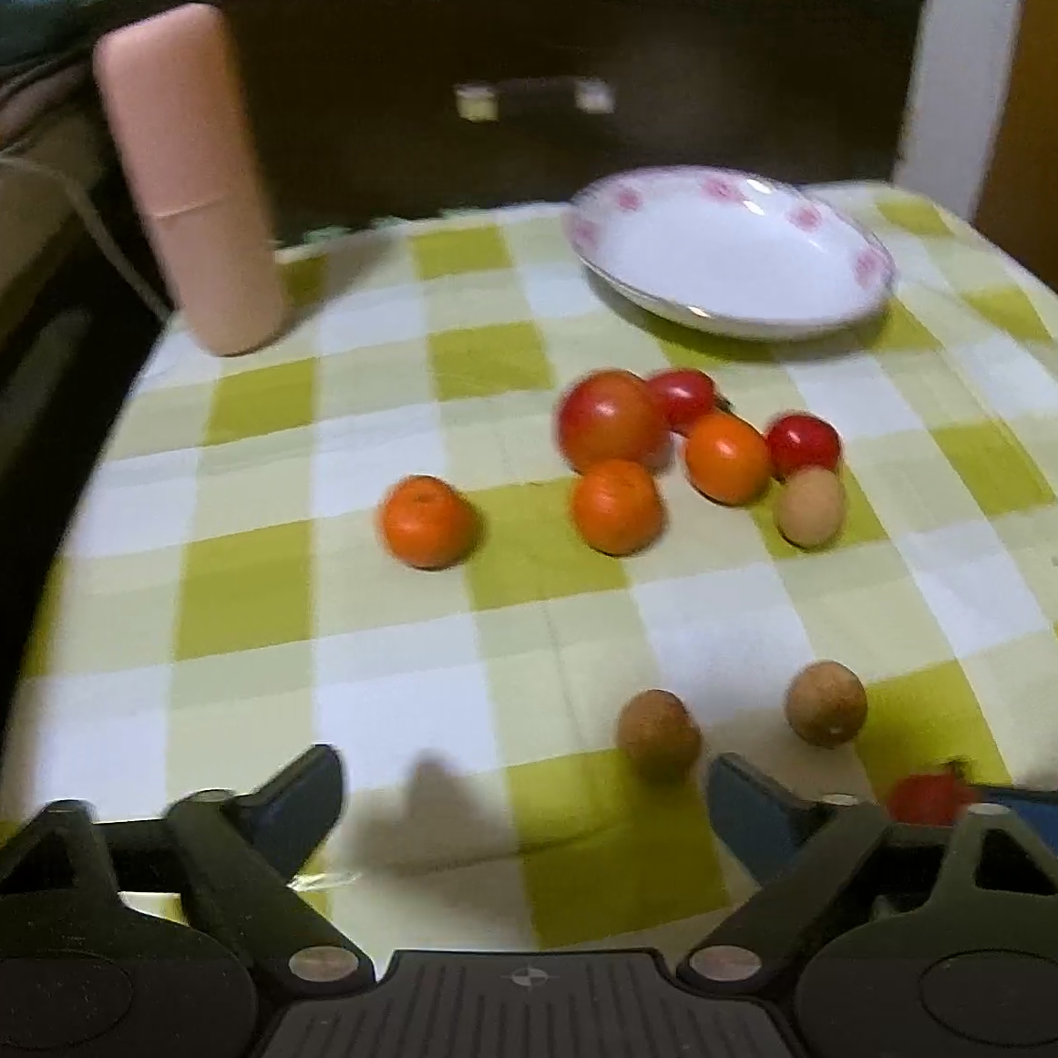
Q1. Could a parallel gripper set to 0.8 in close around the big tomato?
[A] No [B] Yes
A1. A

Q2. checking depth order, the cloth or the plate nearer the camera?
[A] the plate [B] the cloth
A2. B

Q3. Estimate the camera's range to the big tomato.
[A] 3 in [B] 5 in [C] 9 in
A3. C

